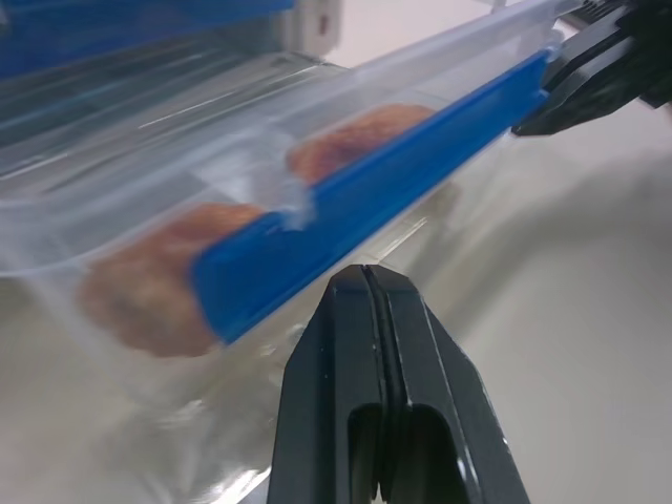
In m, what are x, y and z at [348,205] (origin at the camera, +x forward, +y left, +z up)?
(0.102, -0.003, 0.012)

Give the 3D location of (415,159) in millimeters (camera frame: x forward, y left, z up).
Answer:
(116, -22, 27)

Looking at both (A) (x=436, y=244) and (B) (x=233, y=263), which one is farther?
(A) (x=436, y=244)

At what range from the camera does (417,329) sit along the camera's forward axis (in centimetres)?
6.8

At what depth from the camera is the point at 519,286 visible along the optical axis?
0.550ft

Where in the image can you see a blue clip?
(368,200)

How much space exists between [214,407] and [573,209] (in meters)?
0.183

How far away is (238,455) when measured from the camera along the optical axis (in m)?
0.120

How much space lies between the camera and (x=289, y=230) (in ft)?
0.292

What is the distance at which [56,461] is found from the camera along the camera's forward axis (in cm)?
11.6

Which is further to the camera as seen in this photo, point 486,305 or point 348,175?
point 486,305

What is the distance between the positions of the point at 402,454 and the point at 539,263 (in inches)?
5.59

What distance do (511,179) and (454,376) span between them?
181 mm

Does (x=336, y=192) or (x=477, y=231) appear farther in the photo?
(x=477, y=231)

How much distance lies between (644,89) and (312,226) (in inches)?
6.81

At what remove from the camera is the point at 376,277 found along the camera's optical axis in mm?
85

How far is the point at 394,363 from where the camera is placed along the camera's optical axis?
6.2 cm

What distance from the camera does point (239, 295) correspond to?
8.5 centimetres
